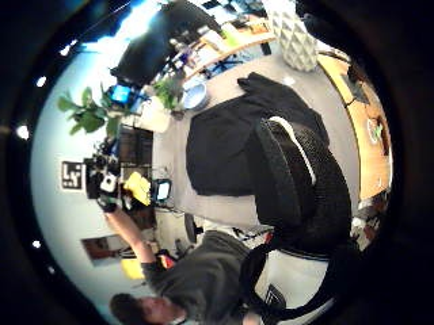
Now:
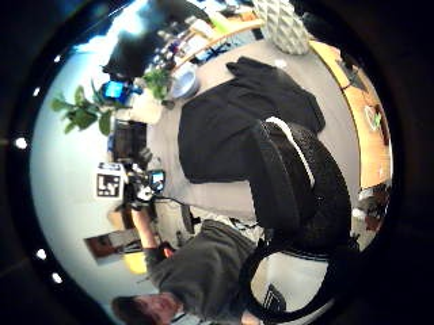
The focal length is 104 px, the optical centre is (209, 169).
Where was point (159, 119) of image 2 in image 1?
[167, 129]
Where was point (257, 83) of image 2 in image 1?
[267, 100]
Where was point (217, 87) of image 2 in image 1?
[228, 102]
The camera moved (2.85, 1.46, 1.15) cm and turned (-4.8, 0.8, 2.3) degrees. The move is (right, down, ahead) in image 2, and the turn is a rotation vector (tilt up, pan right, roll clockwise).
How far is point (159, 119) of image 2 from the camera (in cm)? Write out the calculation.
In image 1: (167, 129)
Lens distortion: too large to triangulate
Depth by eye ~ 66.4 cm
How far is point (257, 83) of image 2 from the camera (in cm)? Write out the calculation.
In image 1: (267, 100)
Lens distortion: too large to triangulate
Depth by eye ~ 25.5 cm
